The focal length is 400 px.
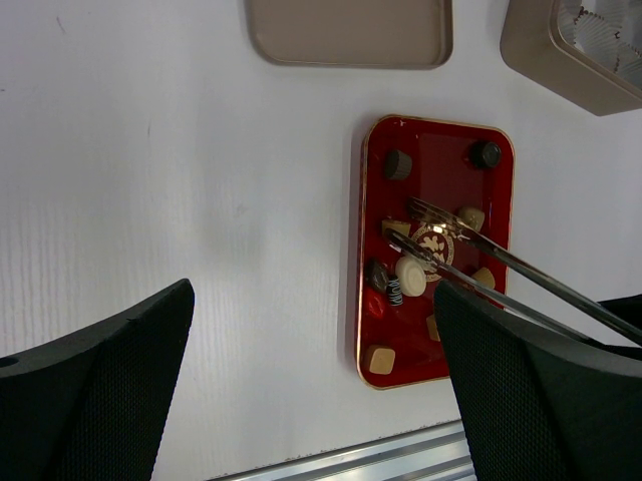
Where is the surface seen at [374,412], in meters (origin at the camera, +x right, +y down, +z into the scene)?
(0.050, 0.160, 0.370)

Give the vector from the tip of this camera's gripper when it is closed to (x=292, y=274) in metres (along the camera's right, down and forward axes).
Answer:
(-0.021, 0.008, 0.176)

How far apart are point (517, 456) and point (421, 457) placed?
354 mm

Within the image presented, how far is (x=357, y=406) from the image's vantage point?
0.36m

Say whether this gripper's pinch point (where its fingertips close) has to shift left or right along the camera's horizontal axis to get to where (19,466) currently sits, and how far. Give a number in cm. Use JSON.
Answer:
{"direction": "left", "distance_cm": 4.8}

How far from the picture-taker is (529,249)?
42.9cm

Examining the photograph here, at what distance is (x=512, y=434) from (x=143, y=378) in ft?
0.31

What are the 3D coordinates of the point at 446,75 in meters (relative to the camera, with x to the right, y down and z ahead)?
(0.117, -0.157, 0.367)

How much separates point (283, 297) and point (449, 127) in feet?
0.70

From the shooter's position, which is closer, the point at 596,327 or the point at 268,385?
the point at 268,385

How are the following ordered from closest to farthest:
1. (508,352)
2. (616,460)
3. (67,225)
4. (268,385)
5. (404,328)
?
(616,460) < (508,352) < (67,225) < (268,385) < (404,328)

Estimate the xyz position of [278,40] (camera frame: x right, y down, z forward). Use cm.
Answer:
(-3.4, -15.6, 30.2)

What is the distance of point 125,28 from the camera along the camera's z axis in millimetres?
264

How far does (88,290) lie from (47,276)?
26 millimetres

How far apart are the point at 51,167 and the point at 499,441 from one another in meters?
0.29

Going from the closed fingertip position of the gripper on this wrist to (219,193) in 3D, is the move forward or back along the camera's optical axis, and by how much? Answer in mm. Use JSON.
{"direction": "forward", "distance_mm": 148}

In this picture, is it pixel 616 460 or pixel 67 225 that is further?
pixel 67 225

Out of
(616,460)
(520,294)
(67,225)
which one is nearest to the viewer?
(616,460)

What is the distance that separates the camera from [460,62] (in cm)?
37.2

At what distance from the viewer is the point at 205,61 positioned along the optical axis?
0.28 meters

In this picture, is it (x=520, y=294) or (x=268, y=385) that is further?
(x=520, y=294)

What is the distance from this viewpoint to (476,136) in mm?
376

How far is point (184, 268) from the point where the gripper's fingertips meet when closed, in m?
0.17

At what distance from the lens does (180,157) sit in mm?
284

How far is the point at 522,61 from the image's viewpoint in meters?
0.38

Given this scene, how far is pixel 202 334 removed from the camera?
0.30 meters

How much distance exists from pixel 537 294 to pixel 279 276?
302mm
